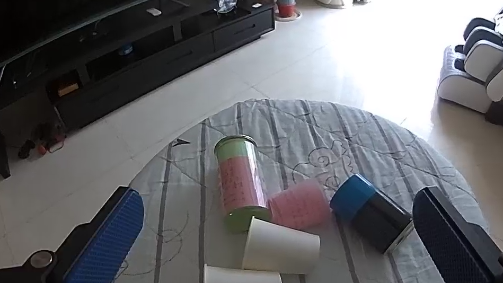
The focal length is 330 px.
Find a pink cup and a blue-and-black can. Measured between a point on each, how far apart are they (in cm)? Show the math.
Pink cup: pixel (302, 206), depth ≈ 40.0 cm
Blue-and-black can: pixel (378, 221), depth ≈ 37.5 cm
Difference in the image plane ≈ 9.7 cm
Depth difference = 40.0 - 37.5 = 2.5 cm
Distance = √(difference in the image plane² + depth difference²) = √(9.7² + 2.5²) = 10.0 cm
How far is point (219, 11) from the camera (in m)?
1.994
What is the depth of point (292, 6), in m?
2.512
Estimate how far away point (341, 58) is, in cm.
208.1
